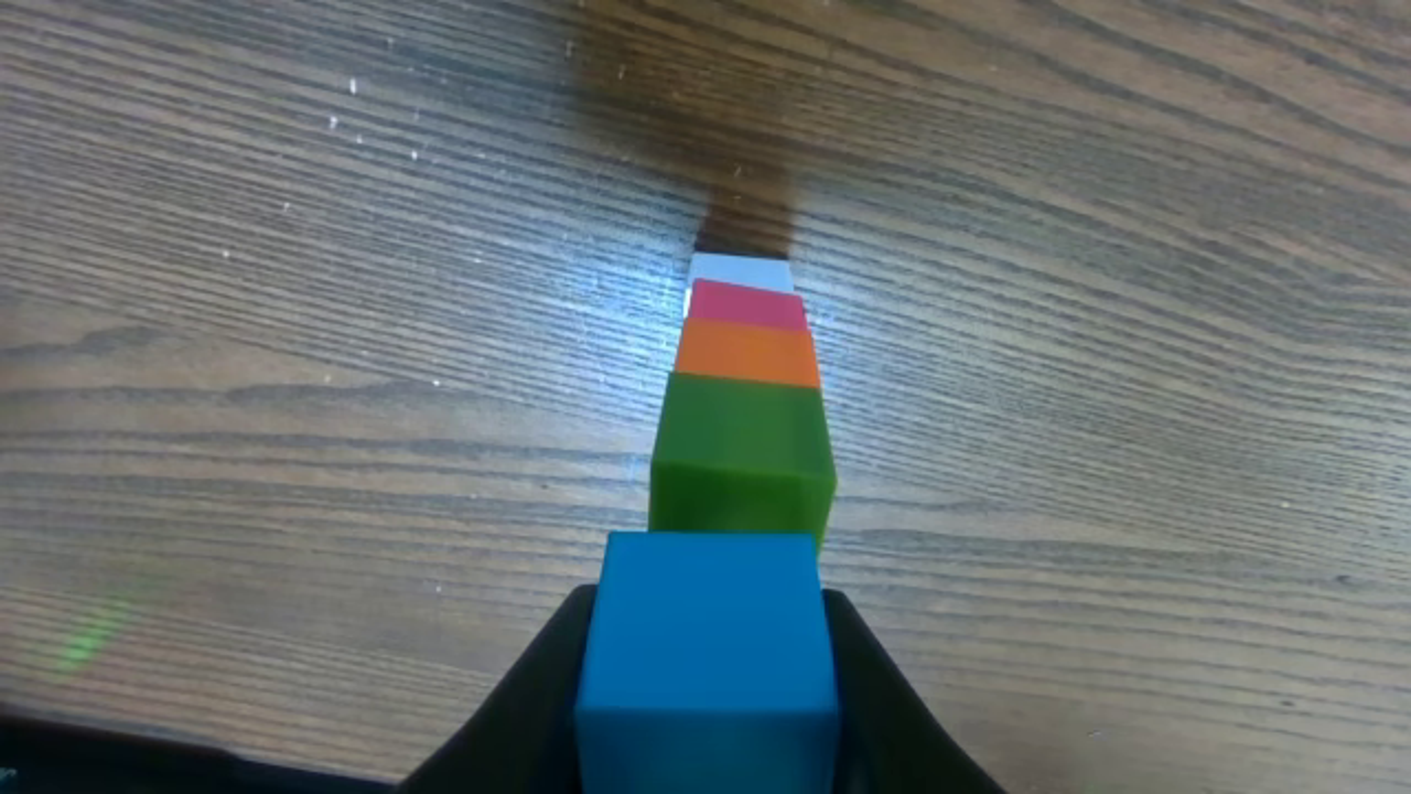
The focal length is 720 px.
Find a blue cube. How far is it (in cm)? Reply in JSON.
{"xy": [708, 687], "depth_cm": 7.1}
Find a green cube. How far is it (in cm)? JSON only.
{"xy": [741, 459], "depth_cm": 10.1}
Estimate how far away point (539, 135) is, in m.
0.18
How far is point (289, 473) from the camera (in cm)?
23.0
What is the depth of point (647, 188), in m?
0.18
